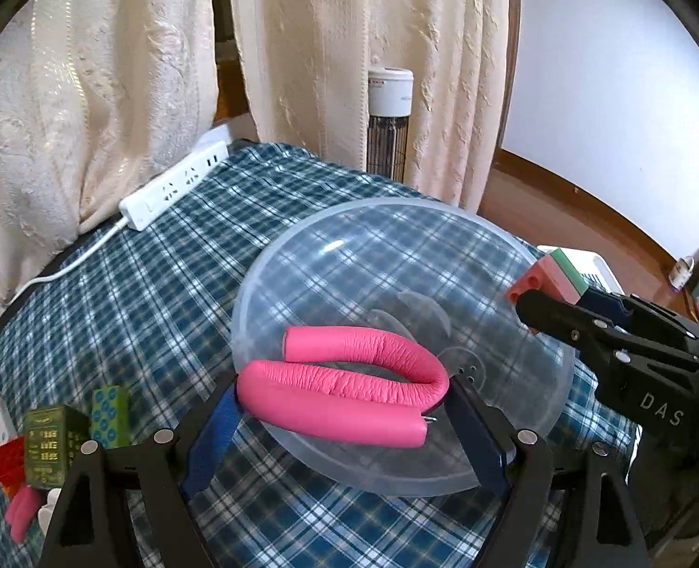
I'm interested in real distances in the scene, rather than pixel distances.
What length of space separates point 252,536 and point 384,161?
0.665 m

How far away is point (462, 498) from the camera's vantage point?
117 millimetres

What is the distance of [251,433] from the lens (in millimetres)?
148

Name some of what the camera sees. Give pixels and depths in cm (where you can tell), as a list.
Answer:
- white power strip [174, 186]: 32.3 cm
- clear plastic bowl [390, 242]
- blocks [550, 280]: 12.2 cm
- folded pink leather strap [343, 383]: 9.9 cm

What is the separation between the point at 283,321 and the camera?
20.4 centimetres

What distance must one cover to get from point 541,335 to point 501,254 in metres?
0.076

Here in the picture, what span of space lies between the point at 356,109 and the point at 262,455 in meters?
0.506

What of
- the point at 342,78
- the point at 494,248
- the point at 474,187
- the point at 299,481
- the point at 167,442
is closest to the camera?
the point at 167,442

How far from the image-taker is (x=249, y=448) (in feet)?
0.463

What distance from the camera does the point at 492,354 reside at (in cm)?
18.0

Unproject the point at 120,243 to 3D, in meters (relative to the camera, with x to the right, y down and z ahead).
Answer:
(-0.292, -0.057, 0.284)

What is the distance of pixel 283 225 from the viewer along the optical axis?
278 millimetres

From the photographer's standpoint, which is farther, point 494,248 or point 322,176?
point 322,176

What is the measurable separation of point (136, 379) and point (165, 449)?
15.5cm

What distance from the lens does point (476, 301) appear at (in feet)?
0.696

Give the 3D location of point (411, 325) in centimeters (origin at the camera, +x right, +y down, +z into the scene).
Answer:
(4.4, 2.9, 19.8)

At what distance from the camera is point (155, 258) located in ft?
0.841

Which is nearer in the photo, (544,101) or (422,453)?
(422,453)
